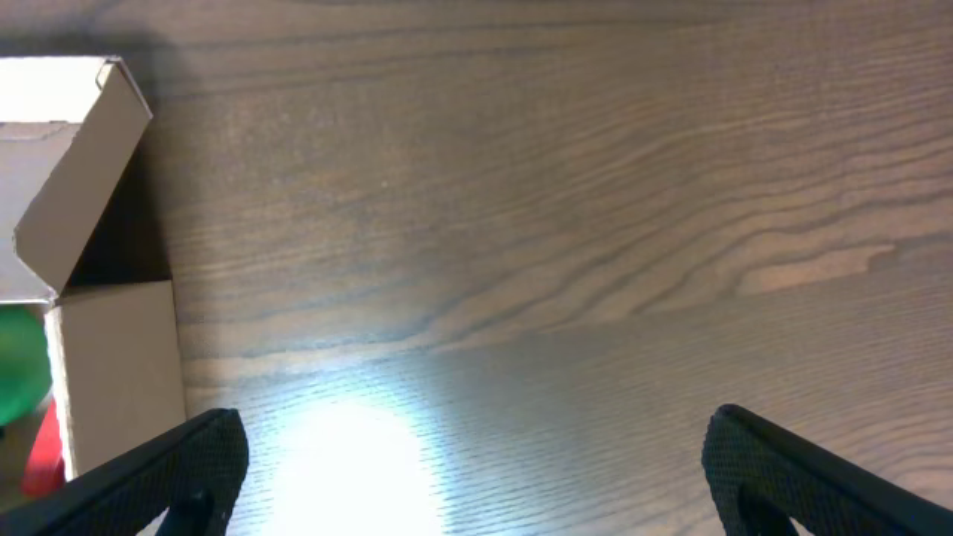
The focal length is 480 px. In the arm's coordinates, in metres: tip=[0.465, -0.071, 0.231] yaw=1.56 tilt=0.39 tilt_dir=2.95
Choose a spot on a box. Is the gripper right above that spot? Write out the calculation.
Box: at (94, 334)
Where the gripper would land: (448, 299)
Error right in the image ≈ -0.186 m
Error up in the image ≈ -0.009 m
Image right, in the arm's axes = (cos(yaw), sin(yaw)) = (cos(1.56), sin(1.56)) = (0.011, 1.000)
Image up, in the arm's axes = (-sin(yaw), cos(yaw)) = (-1.000, 0.011)
Move = error right * image right + error up * image up = -0.186 * (0.011, 1.000) + (-0.009) * (-1.000, 0.011) = (0.007, -0.186) m
Goal = tip + move = (0.465, -0.071) + (0.007, -0.186) = (0.472, -0.257) m
Distance to move = sqrt(0.007^2 + (-0.186)^2) = 0.186 m
Lined up (within 0.02 m)? 0.186 >= 0.02, so no
